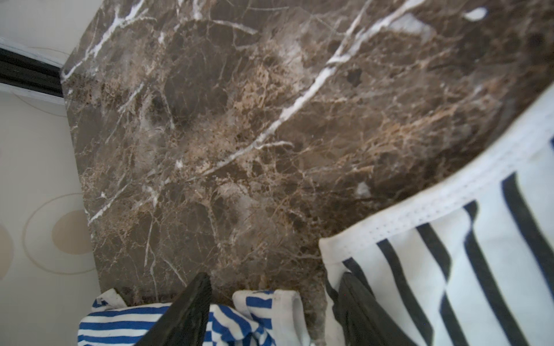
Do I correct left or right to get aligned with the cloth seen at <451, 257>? For the cloth seen at <451, 257>, it's right.
